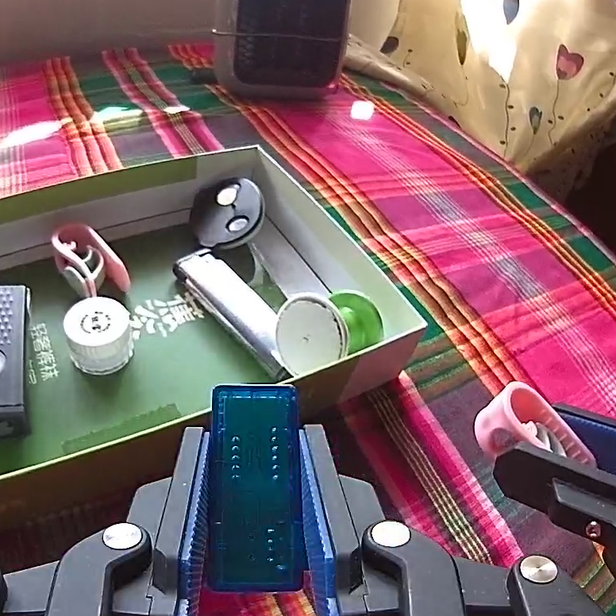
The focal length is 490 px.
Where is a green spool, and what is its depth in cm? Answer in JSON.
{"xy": [329, 326], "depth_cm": 17.6}
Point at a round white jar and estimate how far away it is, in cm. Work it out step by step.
Pixel: (95, 335)
Edges: (91, 297), (108, 375)
Apparent size = sqrt((108 - 91)**2 + (375 - 297)**2) = 80 px
Real size ~ 3.3 cm
Distance = focal length * real size / apparent size = 490 * 3.3 / 80 = 20.2 cm
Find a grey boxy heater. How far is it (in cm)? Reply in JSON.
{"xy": [282, 25], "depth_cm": 36.0}
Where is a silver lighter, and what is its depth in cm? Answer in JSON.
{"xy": [225, 316], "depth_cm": 21.2}
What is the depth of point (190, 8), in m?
0.503
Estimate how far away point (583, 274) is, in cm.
29.0
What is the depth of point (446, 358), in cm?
22.3
